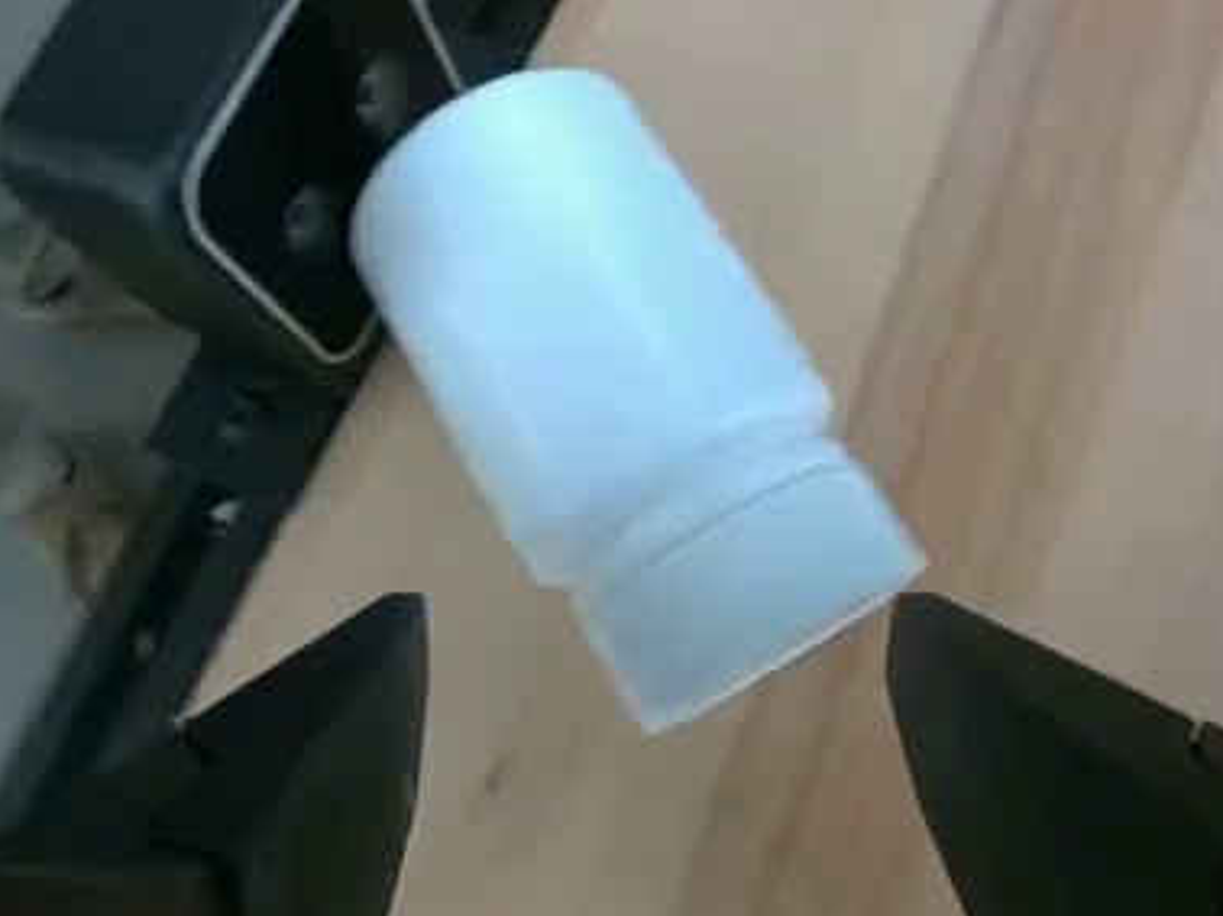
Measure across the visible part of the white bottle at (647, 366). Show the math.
True size ≈ 3.9 cm
Opposite edges: (473, 471), (764, 296)
Size in the image = sqrt((764 - 473)^2 + (471 - 296)^2) = 340 px
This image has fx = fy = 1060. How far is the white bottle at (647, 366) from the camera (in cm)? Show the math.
Depth = focal length * true size / size in the image = 1060 * 3.9 / 340 = 12.2 cm
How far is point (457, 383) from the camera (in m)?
0.121
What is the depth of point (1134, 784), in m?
0.067
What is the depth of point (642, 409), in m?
0.110
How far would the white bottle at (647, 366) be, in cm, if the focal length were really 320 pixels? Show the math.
Depth = focal length * true size / size in the image = 320 * 3.9 / 340 = 3.7 cm
